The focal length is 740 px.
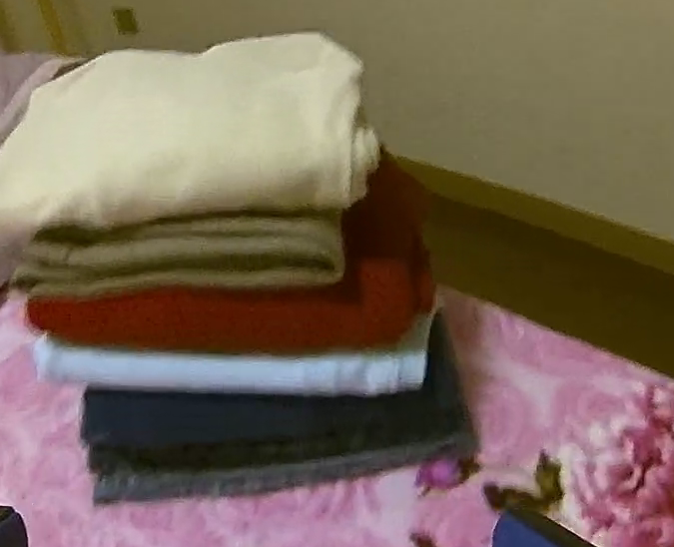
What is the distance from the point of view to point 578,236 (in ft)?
5.00

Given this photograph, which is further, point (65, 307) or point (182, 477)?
point (182, 477)

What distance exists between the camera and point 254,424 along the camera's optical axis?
505 millimetres

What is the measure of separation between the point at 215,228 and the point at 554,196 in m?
1.22

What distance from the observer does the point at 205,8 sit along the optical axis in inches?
67.00

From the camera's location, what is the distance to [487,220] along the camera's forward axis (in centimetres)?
162.3

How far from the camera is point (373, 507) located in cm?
54.0

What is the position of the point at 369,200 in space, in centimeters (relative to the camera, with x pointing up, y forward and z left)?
(4.7, 46.8, -2.1)

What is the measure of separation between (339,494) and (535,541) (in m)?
0.46

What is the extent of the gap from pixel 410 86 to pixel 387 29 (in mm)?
134

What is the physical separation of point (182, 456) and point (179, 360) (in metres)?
0.12

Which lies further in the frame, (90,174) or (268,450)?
(268,450)

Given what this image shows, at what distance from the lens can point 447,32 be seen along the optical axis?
1.40 metres

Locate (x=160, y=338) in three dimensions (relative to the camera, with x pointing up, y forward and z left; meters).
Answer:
(-0.040, 0.447, 0.109)

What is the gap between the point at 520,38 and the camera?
4.326 feet

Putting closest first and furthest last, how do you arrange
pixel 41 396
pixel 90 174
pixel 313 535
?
pixel 90 174
pixel 313 535
pixel 41 396

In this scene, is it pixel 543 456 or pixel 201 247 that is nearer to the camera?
pixel 201 247

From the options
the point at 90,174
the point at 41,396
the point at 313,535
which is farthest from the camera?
the point at 41,396

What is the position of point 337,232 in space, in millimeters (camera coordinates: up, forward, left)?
(24, 427, -1)

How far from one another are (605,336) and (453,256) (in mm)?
375

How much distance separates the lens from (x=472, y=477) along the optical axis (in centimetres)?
54.6

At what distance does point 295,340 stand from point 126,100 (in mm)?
186

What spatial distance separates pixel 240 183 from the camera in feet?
1.33
